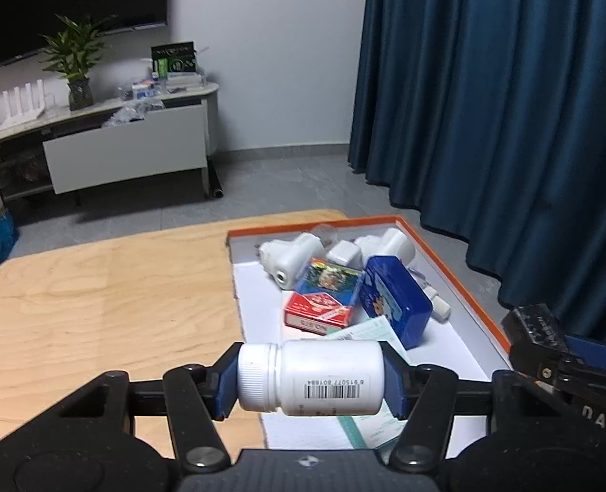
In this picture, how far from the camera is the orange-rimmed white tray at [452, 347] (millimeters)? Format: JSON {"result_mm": 323}
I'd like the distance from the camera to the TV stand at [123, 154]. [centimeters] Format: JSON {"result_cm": 116.8}
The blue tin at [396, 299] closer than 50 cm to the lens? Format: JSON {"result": true}
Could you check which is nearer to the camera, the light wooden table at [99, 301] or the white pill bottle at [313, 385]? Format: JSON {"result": "white pill bottle"}
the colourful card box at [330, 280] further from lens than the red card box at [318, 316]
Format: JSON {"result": true}
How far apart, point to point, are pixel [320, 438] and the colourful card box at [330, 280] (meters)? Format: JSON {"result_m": 0.154}
